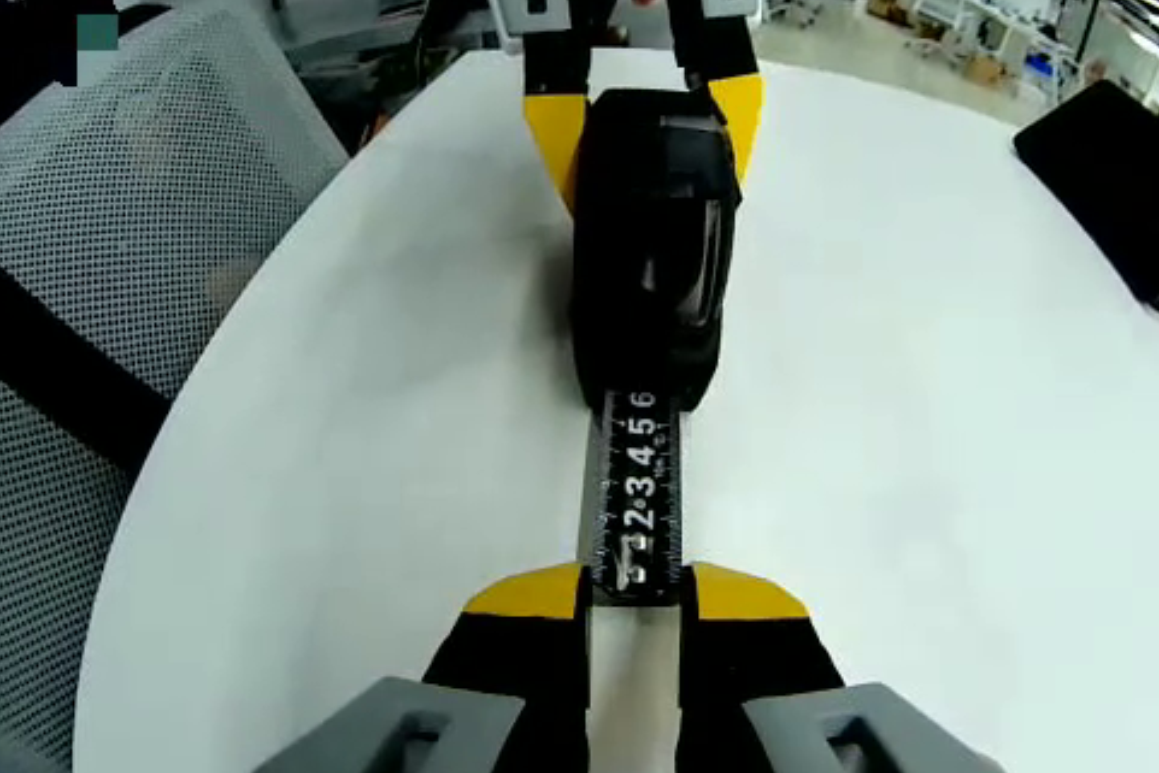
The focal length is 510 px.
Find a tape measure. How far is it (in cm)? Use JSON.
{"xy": [634, 569], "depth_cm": 12.0}
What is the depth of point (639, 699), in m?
0.10
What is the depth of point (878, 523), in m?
0.14
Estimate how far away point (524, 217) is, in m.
0.25
